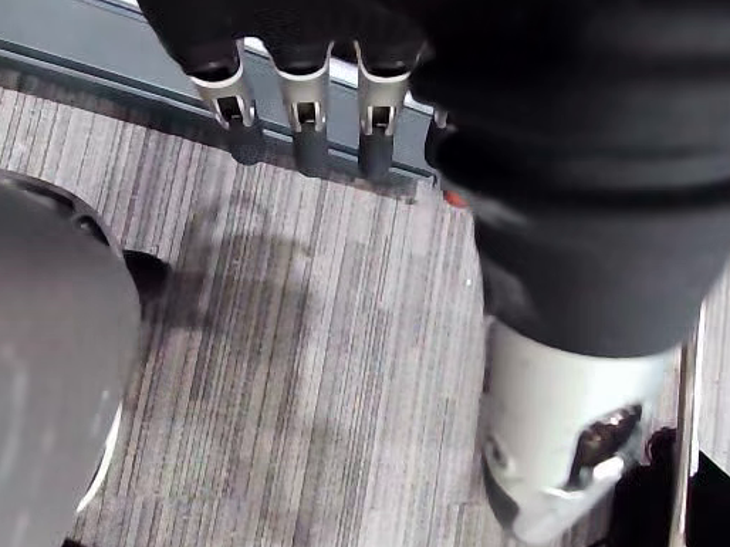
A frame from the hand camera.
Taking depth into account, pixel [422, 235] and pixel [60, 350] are 0.551m apart.
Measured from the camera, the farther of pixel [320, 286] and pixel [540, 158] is pixel [320, 286].
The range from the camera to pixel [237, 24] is 0.083m.
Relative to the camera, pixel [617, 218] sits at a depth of 0.062m.
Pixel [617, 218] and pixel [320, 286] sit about 0.548m from each other.
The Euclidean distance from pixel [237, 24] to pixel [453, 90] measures 0.048m.
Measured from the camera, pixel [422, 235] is 0.654m away.
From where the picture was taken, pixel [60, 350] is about 0.143m away.
